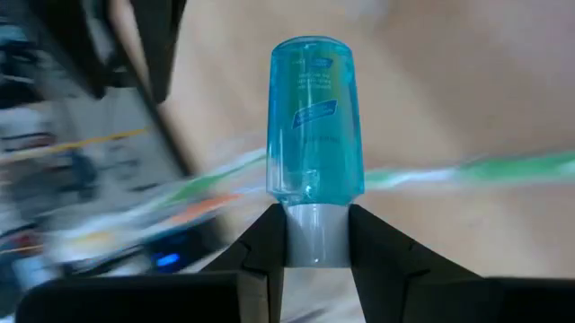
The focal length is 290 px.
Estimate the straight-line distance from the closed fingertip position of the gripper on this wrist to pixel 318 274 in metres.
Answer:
0.196

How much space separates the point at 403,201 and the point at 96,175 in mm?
3245

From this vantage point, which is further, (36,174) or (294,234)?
(36,174)

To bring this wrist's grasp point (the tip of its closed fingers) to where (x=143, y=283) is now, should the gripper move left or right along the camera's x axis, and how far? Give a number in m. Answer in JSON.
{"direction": "left", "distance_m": 0.028}

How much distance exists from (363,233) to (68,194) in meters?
3.299

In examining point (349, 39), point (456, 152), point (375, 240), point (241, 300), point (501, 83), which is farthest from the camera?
point (349, 39)

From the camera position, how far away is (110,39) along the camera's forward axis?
439 mm

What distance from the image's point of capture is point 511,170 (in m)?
0.151

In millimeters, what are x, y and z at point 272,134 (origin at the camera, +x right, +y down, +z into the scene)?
(-6, -11, 103)

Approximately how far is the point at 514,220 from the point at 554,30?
0.310 ft

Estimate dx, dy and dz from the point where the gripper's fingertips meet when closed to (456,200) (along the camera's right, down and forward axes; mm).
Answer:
(91, 3, 65)

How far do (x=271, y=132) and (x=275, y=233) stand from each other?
38 millimetres

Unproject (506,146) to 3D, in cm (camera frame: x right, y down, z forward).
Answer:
(11.2, -0.9, 14.9)

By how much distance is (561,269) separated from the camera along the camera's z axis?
5.83 inches

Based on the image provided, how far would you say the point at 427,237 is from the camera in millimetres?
195

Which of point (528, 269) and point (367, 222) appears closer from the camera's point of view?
point (367, 222)

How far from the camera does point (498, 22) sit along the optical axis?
0.138m

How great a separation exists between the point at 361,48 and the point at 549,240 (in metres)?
0.150

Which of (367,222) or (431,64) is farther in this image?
(431,64)

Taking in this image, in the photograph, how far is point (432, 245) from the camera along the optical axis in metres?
0.194

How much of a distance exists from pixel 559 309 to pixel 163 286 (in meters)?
0.049

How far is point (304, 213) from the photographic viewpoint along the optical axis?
9.2 cm

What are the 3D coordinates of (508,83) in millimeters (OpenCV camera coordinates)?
(108, -40, 142)

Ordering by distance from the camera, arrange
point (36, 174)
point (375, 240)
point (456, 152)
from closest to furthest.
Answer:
point (375, 240), point (456, 152), point (36, 174)

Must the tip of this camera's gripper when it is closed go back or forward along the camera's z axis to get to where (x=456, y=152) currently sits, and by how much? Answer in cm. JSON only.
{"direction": "forward", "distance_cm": 5.8}

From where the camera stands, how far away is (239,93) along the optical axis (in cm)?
29.1

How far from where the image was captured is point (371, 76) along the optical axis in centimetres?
19.0
